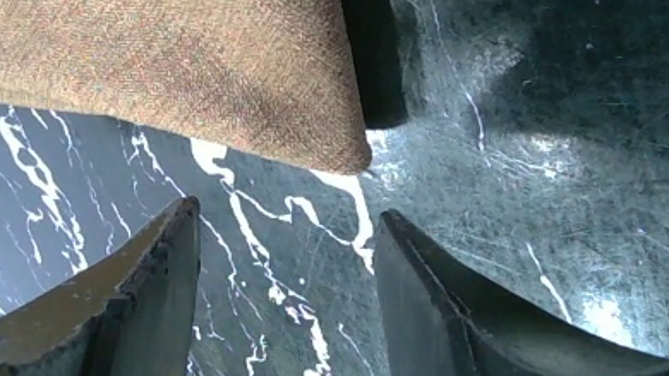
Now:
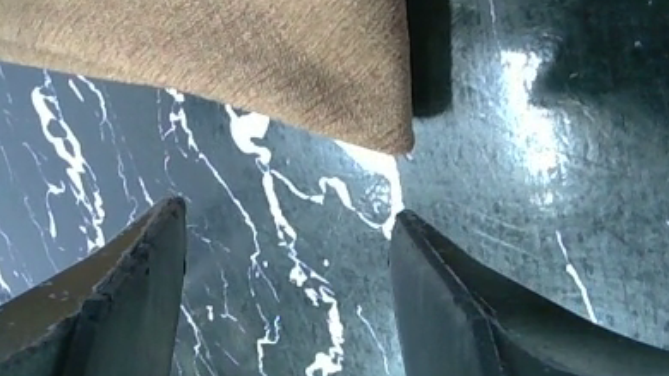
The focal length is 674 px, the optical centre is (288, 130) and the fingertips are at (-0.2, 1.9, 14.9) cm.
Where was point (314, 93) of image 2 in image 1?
[259, 117]
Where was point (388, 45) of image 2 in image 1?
[326, 62]
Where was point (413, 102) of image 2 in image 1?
[366, 117]
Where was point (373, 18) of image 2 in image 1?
[306, 34]
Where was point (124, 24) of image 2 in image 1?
[68, 59]
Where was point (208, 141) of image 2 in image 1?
[172, 163]
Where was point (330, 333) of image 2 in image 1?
[315, 350]
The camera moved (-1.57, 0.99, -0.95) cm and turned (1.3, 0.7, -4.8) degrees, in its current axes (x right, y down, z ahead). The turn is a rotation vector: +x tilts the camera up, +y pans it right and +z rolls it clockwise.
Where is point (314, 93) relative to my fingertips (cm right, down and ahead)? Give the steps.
In image 1: (259, 117)
Lens distortion: small
Without the rotation = (259, 117) rotated by (-1.3, -0.7, 4.8) degrees = (251, 130)
Disparity in x = 251 − 314 = -63 px
Pixels from centre = 251 − 288 = -37 px
Depth = (focal length × move right − pixels from centre × move ahead) / disparity = (674 × (-1.57) − (-37) × (-0.95)) / (-63) = (-1058.18 − 35.15) / (-63) = -1093.33 / (-63) = 17.4 cm
Right of the camera = (x − centre x) × depth / focal length = (314 − 288) × 17.4 / 674 = 0.7 cm
Down from the camera = (y − centre y) × depth / focal length = (93 − 130) × 17.4 / 674 = -1.0 cm
Offset = (right, down, depth) − fingertips = (0.7, -1.0, 17.4) − (-0.2, 1.9, 14.9) = (0.9, -2.9, 2.5) cm
Would closing now pinch that exact spot? no
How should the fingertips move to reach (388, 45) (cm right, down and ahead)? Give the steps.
In image 1: (326, 62)
Lens distortion: small
Without the rotation = (326, 62) rotated by (-1.3, -0.7, 4.8) degrees = (323, 80)
Disparity in x = 323 − 388 = -65 px
Pixels from centre = 323 − 288 = 35 px
Depth = (focal length × move right − pixels from centre × move ahead) / disparity = (674 × (-1.57) − 35 × (-0.95)) / (-65) = (-1058.18 − (-33.25)) / (-65) = -1024.93 / (-65) = 15.8 cm
Right of the camera = (x − centre x) × depth / focal length = (388 − 288) × 15.8 / 674 = 2.3 cm
Down from the camera = (y − centre y) × depth / focal length = (45 − 130) × 15.8 / 674 = -2.0 cm
Offset = (right, down, depth) − fingertips = (2.3, -2.0, 15.8) − (-0.2, 1.9, 14.9) = (2.5, -3.9, 0.9) cm
Would closing now pinch that exact spot? no
